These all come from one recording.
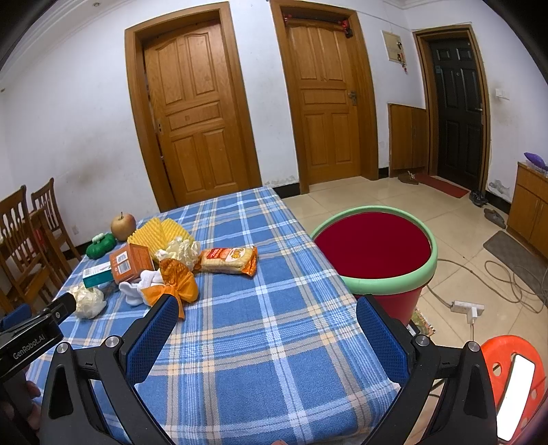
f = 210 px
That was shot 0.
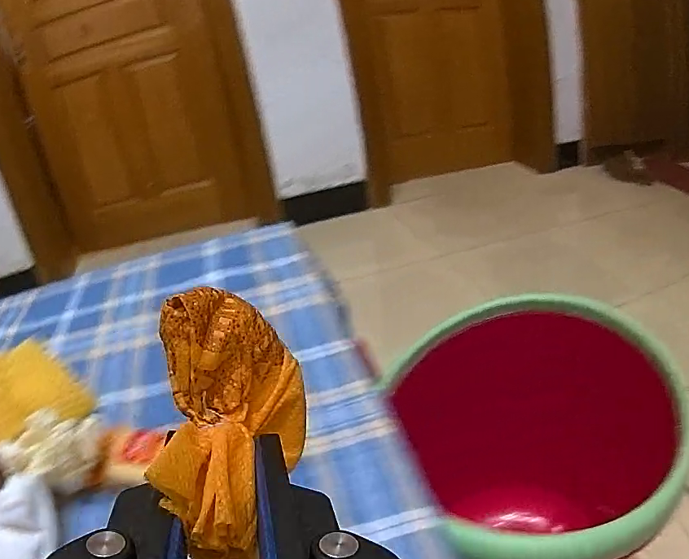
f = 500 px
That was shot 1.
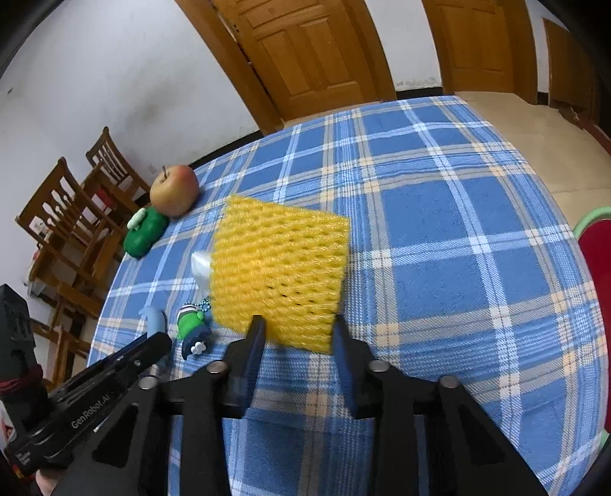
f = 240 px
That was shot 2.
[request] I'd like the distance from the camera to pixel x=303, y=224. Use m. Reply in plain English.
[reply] About 0.12 meters.
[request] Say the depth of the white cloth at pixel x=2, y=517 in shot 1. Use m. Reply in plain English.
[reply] Approximately 0.19 meters.
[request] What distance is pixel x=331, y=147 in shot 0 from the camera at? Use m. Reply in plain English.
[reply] I'd say 2.09 meters.
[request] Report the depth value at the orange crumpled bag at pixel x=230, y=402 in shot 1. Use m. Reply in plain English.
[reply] I'd estimate 0.11 meters.
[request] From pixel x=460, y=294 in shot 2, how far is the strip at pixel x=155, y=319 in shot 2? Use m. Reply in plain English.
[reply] It comes to 0.23 meters.
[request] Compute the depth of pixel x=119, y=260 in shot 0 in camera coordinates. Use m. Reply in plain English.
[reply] Estimated at 0.23 meters.
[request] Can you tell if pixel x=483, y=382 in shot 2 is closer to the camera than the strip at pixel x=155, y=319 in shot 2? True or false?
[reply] true
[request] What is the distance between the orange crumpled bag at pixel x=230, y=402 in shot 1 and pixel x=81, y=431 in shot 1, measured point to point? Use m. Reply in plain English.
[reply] Somewhere around 0.18 meters.
